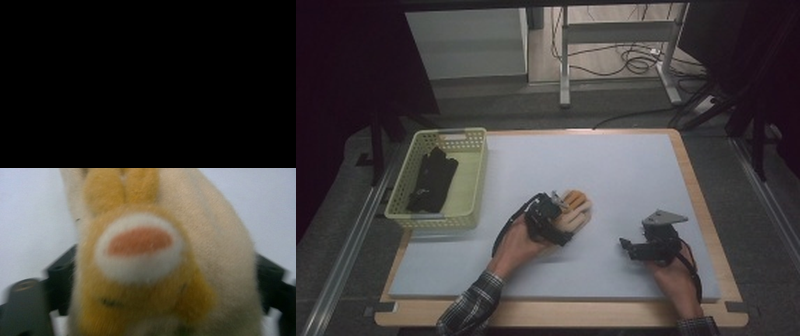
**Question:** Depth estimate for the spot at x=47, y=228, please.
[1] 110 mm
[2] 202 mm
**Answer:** 1

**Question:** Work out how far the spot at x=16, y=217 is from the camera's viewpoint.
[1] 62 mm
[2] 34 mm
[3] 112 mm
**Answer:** 3

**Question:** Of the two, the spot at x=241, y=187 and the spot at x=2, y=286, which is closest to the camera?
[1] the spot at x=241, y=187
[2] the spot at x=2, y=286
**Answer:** 2

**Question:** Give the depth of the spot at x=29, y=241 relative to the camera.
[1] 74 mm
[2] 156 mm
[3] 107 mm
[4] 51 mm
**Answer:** 3

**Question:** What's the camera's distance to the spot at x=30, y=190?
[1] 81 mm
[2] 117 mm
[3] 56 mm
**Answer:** 2

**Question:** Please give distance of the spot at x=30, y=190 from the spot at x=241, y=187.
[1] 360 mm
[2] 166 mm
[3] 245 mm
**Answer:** 2

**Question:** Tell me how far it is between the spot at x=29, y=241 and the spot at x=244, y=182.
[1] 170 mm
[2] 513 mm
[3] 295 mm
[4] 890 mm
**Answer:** 1

